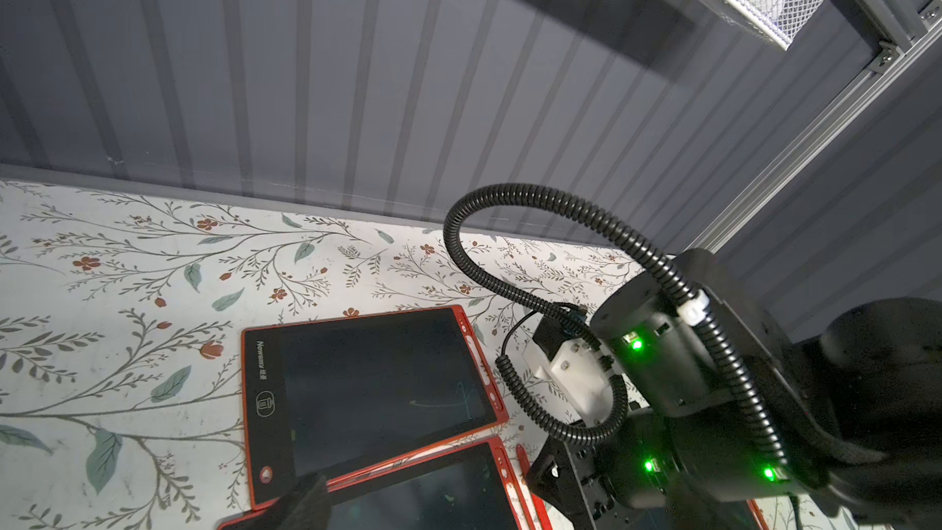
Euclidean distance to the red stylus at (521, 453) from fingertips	268 mm
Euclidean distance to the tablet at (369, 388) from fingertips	258 mm
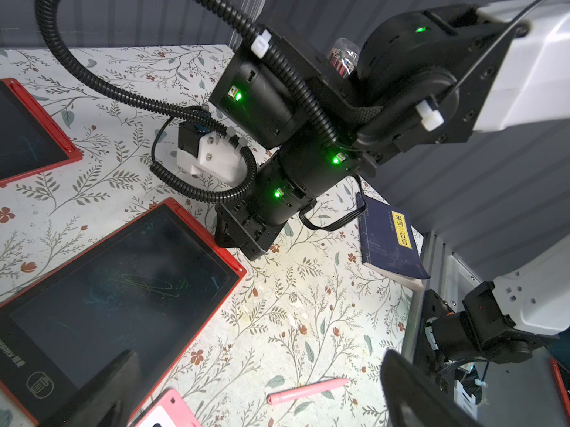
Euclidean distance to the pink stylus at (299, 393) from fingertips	238 mm
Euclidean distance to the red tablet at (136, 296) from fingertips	211 mm
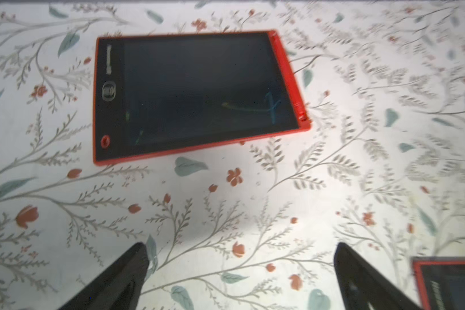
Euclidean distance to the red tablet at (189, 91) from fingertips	167 mm
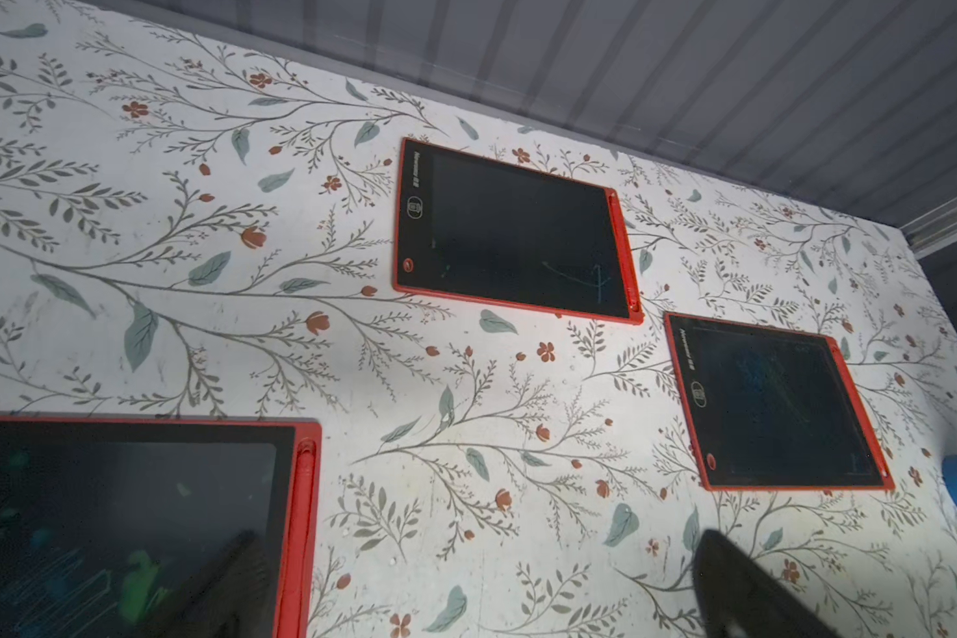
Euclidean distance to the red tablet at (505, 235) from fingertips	304 mm
